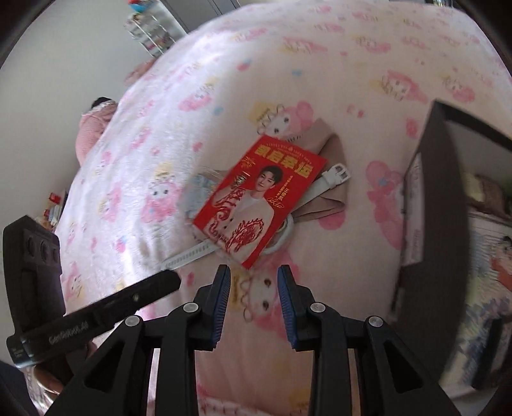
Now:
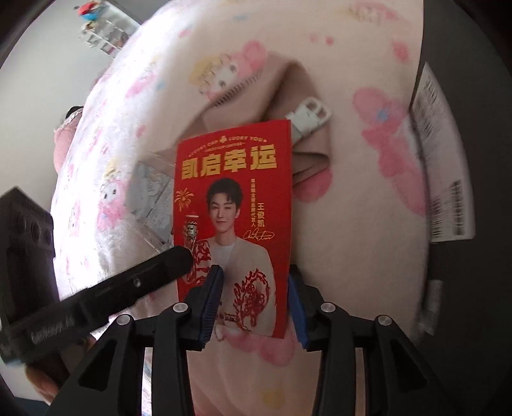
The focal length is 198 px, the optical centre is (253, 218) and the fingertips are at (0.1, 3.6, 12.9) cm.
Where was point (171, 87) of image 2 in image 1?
[229, 117]
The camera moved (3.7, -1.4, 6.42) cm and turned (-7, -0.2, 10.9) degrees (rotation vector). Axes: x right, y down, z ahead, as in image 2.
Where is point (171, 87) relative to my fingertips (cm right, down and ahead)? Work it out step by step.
In image 1: (229, 117)
Lens distortion: too large to triangulate
Estimated depth ≈ 19.5 cm
Right of the camera ≈ -10.5 cm
Down from the camera ≈ -16.6 cm
From the fingertips = (right, down, depth) - fingertips = (-10.5, -16.6, 19.5) - (0.1, 3.6, 12.9) = (-10.6, -20.2, 6.6) cm
If I closed now, would that point be between the fingertips? no
